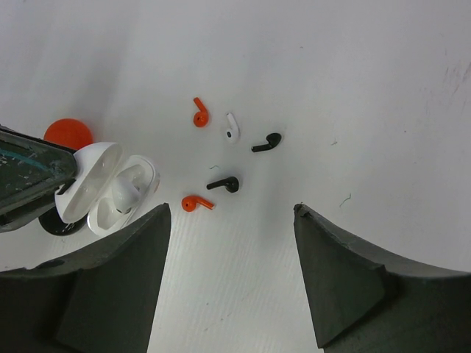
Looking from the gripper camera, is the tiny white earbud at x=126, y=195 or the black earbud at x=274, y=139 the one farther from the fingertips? The black earbud
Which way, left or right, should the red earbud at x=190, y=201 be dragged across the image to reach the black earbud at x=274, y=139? Right
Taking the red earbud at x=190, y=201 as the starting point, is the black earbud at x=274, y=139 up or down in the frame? Up
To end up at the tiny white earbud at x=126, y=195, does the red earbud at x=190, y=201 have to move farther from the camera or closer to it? Closer
